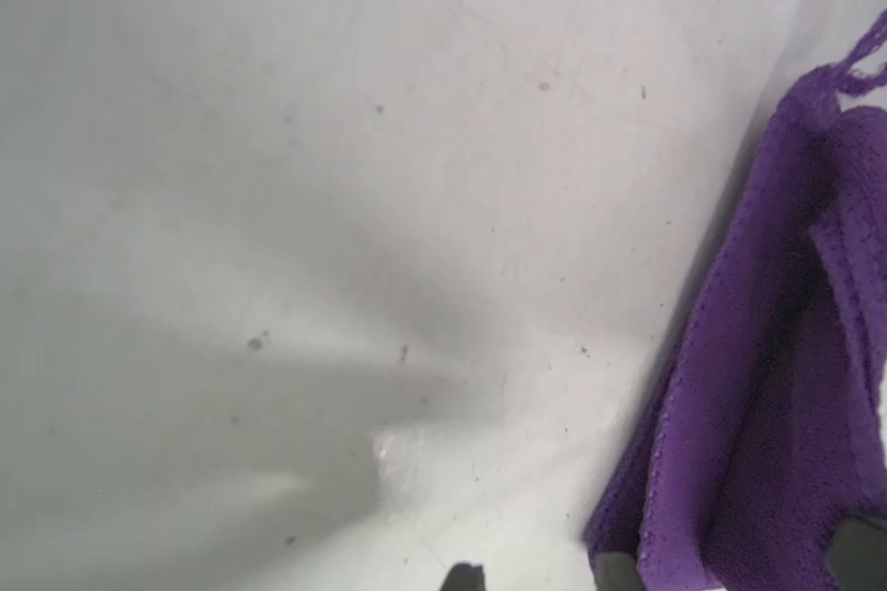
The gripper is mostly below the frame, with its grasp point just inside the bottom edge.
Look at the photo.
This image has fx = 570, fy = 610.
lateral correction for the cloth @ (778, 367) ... right
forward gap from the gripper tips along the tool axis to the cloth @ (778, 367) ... 7.3 centimeters
